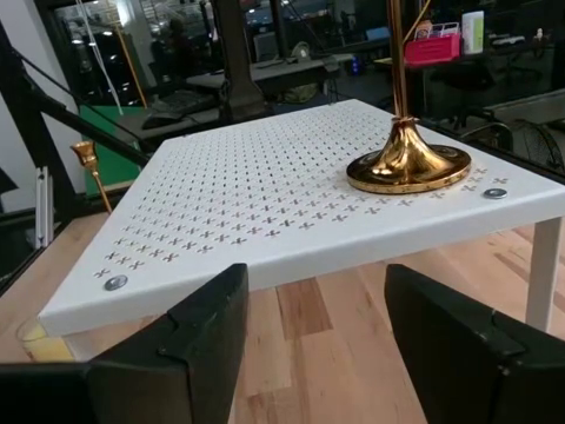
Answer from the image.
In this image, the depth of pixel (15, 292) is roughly 51.2 centimetres.
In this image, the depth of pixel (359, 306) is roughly 35.5 centimetres.
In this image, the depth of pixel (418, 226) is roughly 16.0 centimetres.
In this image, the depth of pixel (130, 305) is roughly 15.5 centimetres.
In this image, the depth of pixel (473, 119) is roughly 324.6 centimetres.
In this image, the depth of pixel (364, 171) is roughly 21.0 centimetres.
